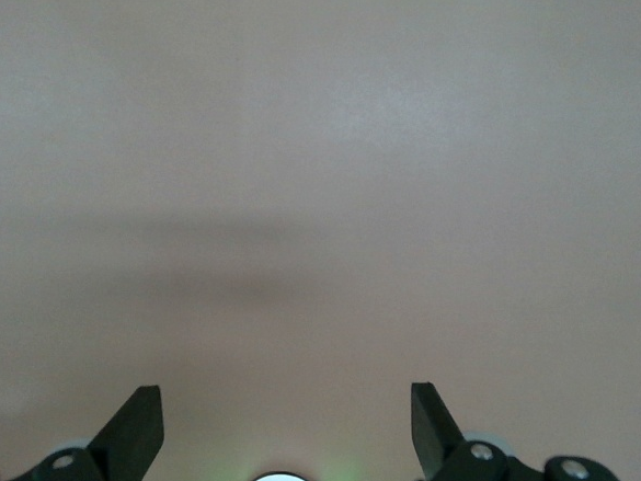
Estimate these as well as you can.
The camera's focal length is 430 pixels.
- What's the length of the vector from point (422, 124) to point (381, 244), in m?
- about 0.184 m
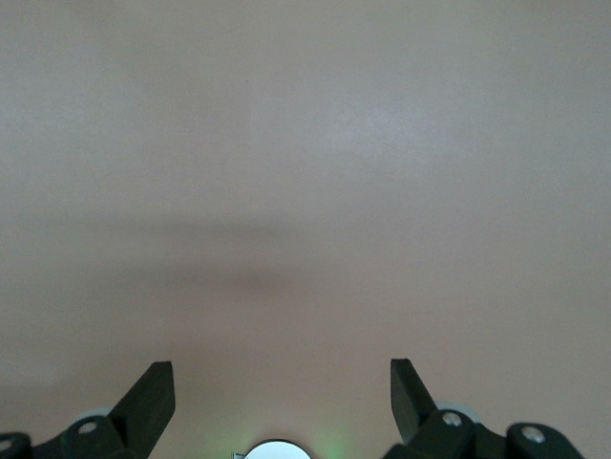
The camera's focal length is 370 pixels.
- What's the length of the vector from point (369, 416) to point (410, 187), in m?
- about 0.437 m
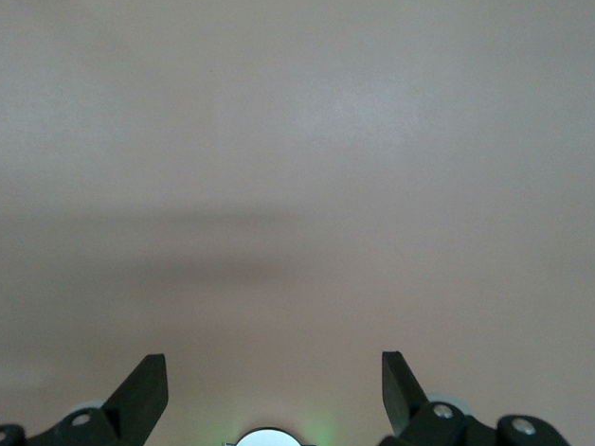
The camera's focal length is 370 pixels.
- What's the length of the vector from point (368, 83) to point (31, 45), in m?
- about 0.542 m
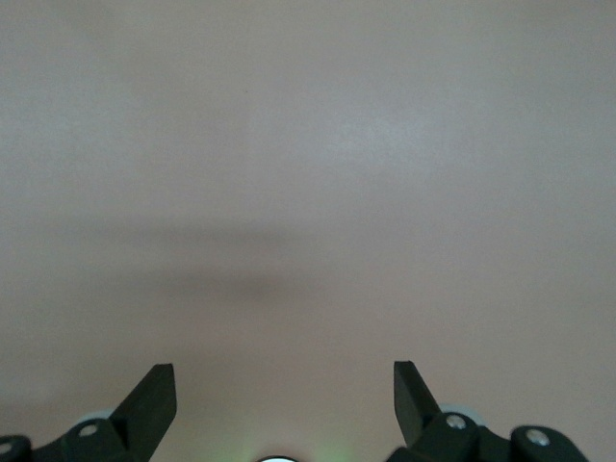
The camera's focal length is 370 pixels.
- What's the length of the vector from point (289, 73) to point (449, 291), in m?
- about 0.453 m
